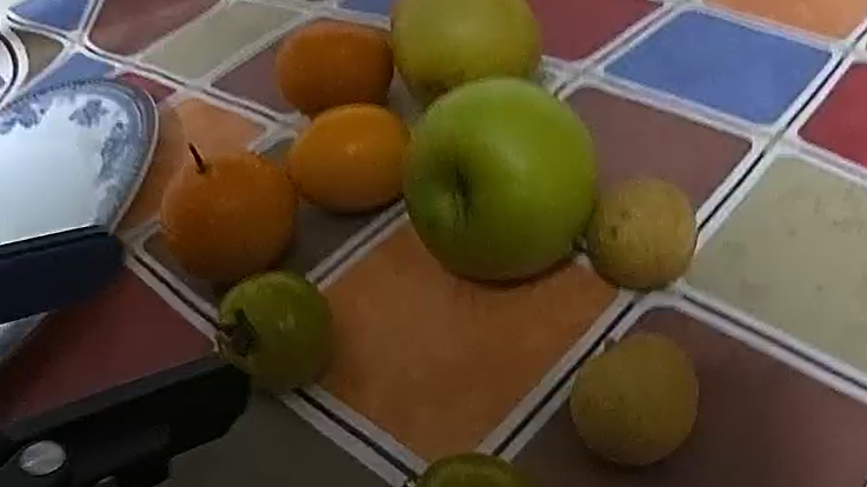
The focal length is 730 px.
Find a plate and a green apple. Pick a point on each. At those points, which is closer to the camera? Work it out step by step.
Plate: pixel (62, 159), depth ≈ 26.6 cm
Green apple: pixel (500, 159), depth ≈ 16.0 cm
Depths: 16.0 < 26.6
Answer: green apple
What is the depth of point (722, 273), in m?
0.18
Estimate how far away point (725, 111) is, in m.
0.23
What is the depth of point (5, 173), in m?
0.27
